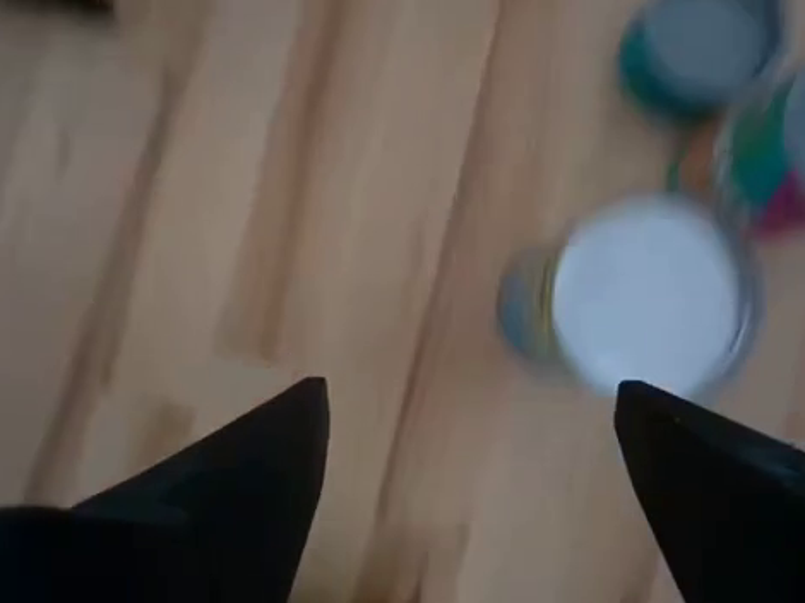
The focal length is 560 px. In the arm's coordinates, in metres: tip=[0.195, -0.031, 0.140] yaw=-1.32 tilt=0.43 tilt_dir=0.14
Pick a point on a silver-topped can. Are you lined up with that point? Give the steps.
Silver-topped can: pixel (646, 295)
Going straight down, the gripper lands at: (437, 381)
Offset right in the image ~ 0.060 m
Offset up in the image ~ 0.030 m
Image right, in the arm's axes = (cos(yaw), sin(yaw)) = (cos(-1.32), sin(-1.32)) = (0.248, -0.969)
Image up, in the arm's axes = (-sin(yaw), cos(yaw)) = (0.969, 0.248)
Move = offset right * image right + offset up * image up = 0.060 * (0.248, -0.969) + 0.030 * (0.969, 0.248) = (0.044, -0.051) m
New position = tip + move = (0.195, -0.031) + (0.044, -0.051) = (0.239, -0.082) m
Length of the move = sqrt(0.044**2 + (-0.051)**2) = 0.067 m
Lined up (within 0.02 m)? 0.067 >= 0.02, so no
